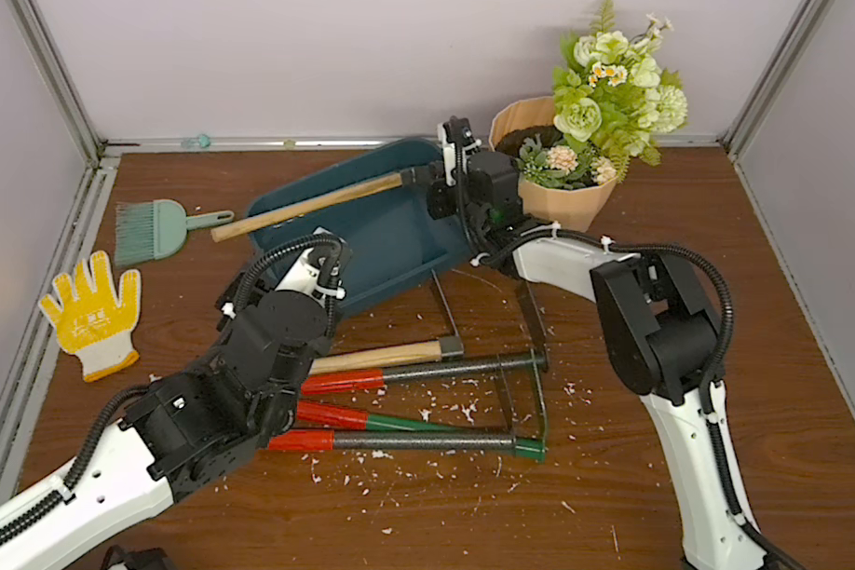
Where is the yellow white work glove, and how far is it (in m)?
(96, 324), 1.004 m
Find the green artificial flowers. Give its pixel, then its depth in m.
(615, 108), 0.897 m
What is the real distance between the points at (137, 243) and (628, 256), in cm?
77.1
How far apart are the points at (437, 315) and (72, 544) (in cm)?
62.4
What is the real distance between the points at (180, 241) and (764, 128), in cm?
103.2
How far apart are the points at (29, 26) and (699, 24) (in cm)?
104.8
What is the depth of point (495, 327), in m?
0.99
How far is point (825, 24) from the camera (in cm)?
102.7
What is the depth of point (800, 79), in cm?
110.0
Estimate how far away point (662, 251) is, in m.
0.65
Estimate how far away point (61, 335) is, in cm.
99.8
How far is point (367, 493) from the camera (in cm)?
84.5
